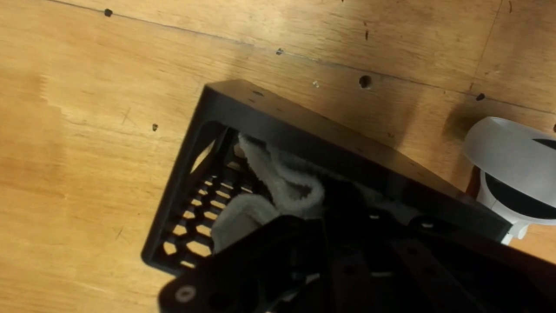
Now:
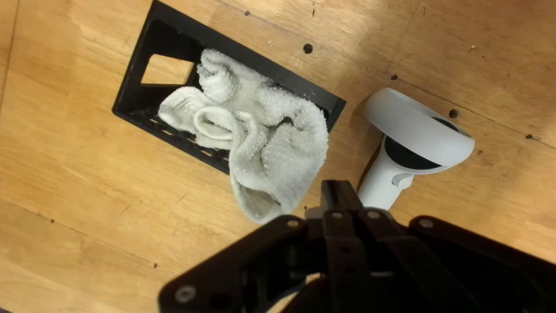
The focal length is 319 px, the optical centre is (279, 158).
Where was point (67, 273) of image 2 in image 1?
out of view
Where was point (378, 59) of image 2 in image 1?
[457, 78]
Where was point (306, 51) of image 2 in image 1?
[364, 85]
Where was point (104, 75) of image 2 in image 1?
[105, 163]
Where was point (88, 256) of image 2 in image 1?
out of view
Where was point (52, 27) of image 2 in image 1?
[23, 116]
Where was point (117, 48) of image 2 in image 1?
[116, 127]
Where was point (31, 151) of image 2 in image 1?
[31, 272]
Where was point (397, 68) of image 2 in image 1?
[483, 85]
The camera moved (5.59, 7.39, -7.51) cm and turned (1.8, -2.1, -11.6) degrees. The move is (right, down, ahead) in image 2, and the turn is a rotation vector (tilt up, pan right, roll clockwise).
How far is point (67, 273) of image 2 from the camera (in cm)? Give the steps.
Match in image 1: out of view, so can't triangulate
Estimated depth ≈ 39.7 cm
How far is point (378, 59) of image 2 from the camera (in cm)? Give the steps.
Match in image 1: (457, 78)
Lens distortion: small
With the camera's turn undone = (457, 78) rotated by (-1.8, 2.1, 11.6) degrees = (483, 126)
Parallax in x = 483 - 378 = 105 px
Pixels from centre = 483 - 279 = 204 px
Depth = (focal length * move right - pixels from centre * move ahead) / parallax = (319 * 5.59 - 204 * (-7.51)) / 105 = (1783.21 - (-1532.04)) / 105 = 3315.25 / 105 = 31.6 cm
